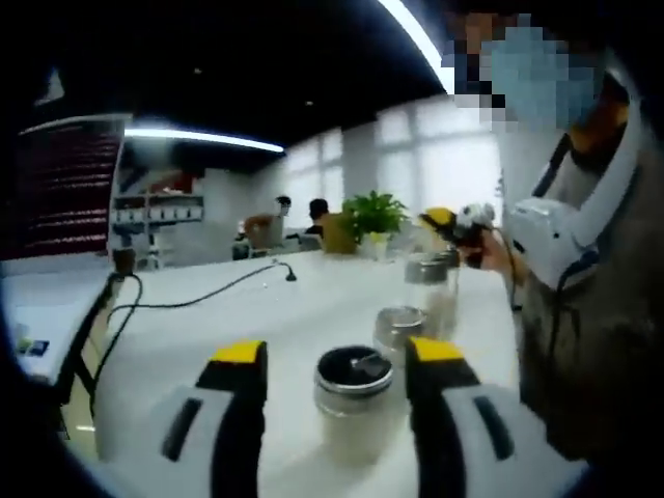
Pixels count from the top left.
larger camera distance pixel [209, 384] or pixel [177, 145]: pixel [177, 145]
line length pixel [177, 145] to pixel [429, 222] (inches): 197.4
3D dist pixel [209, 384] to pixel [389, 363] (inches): 3.6
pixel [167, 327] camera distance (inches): 10.9
